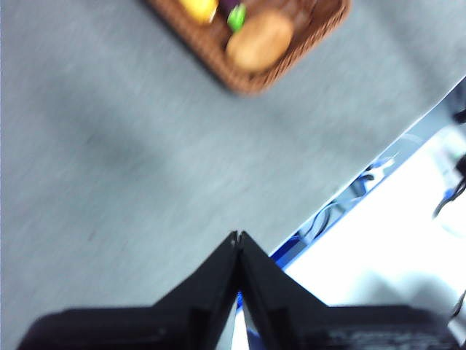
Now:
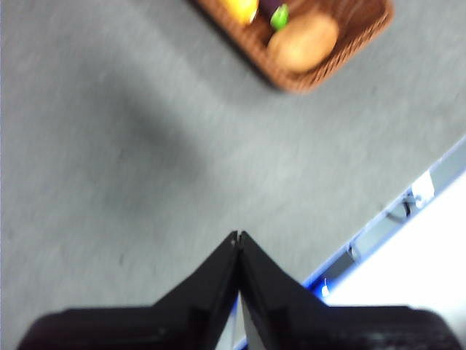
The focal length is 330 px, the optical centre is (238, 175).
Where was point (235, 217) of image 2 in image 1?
[202, 199]
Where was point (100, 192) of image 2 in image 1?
[69, 175]
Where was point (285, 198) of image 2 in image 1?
[248, 182]
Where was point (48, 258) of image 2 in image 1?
[15, 238]
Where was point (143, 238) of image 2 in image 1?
[112, 219]
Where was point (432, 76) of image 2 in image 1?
[377, 78]
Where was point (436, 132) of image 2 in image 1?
[381, 125]
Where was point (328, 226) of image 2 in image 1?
[287, 207]
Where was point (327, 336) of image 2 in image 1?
on the gripper
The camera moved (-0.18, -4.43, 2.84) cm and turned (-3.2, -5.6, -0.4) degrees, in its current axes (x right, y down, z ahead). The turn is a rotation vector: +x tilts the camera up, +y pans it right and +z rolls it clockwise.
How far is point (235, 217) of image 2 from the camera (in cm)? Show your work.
Match in image 1: (202, 199)
Lens distortion: small
Corrected for the turn = (202, 199) rotated by (3.2, 5.6, 0.4) degrees = (234, 180)
Parallax in y = 180 - 217 = -37 px
Pixels from centre = 180 - 175 = 5 px
Depth = (focal length × move down - pixels from centre × move ahead) / parallax = (330 × (-4.43) - 5 × 2.84) / (-37) = (-1461.9 - 14.2) / (-37) = -1476.1 / (-37) = 39.9 cm
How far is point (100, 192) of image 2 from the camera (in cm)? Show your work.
Match in image 1: (69, 175)
Lens distortion: small
Corrected for the turn = (69, 175) rotated by (3.2, 5.6, 0.4) degrees = (108, 156)
Parallax in y = 156 - 192 = -36 px
Pixels from centre = 156 - 175 = -19 px
Depth = (focal length × move down - pixels from centre × move ahead) / parallax = (330 × (-4.43) - (-19) × 2.84) / (-36) = (-1461.9 - (-53.96)) / (-36) = -1407.94 / (-36) = 39.1 cm
